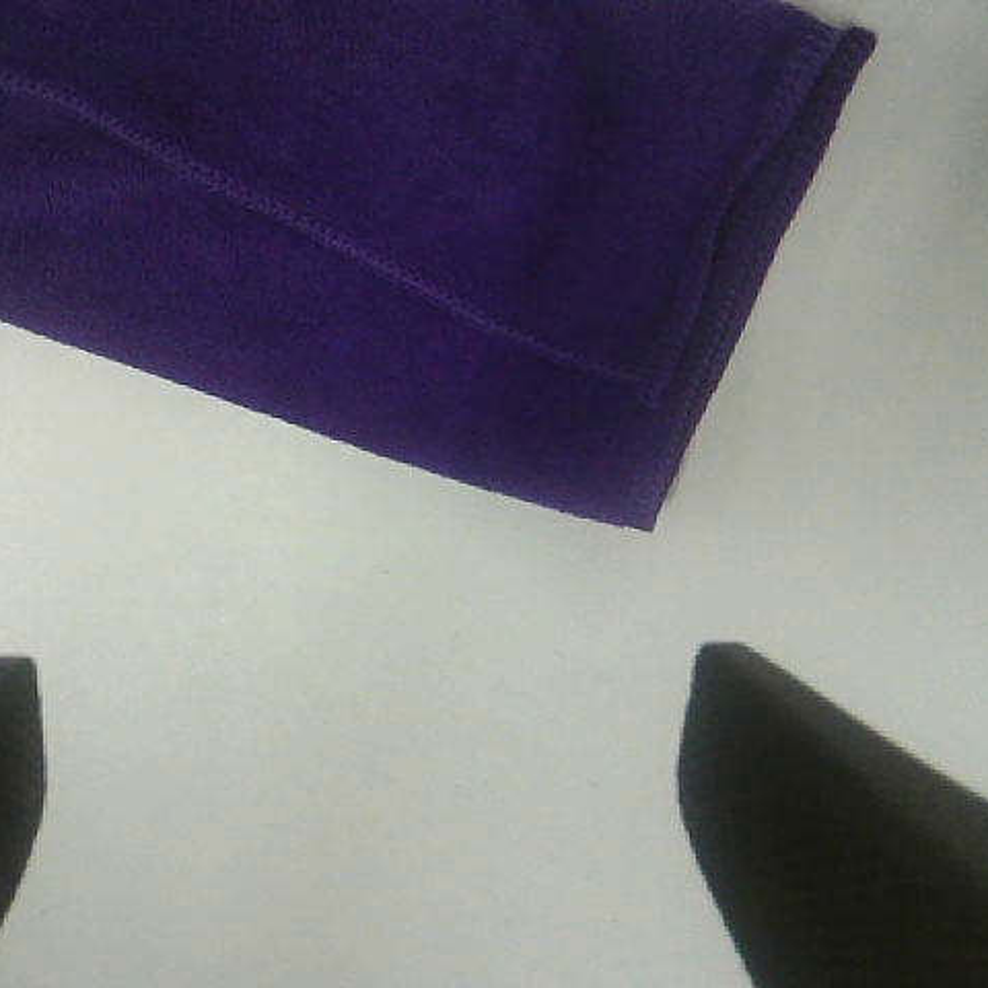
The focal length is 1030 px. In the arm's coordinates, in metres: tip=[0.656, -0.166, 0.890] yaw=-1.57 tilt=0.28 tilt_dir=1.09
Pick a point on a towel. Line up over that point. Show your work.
Towel: pixel (318, 229)
Spot straight below the gripper: (487, 457)
Offset right in the picture ≈ -0.041 m
Offset up in the picture ≈ 0.055 m
Picture right, in the arm's axes = (cos(yaw), sin(yaw)) = (cos(-1.57), sin(-1.57)) = (0.001, -1.000)
Picture up, in the arm's axes = (-sin(yaw), cos(yaw)) = (1.000, 0.001)
Move = offset right × picture right + offset up × picture up = -0.041 × (0.001, -1.000) + 0.055 × (1.000, 0.001) = (0.055, 0.041) m
New position = tip + move = (0.656, -0.166) + (0.055, 0.041) = (0.711, -0.125) m
Distance to move = √(0.055² + 0.041²) = 0.069 m
Lined up already (within 0.02 m)? 0.069 ≥ 0.02, so no
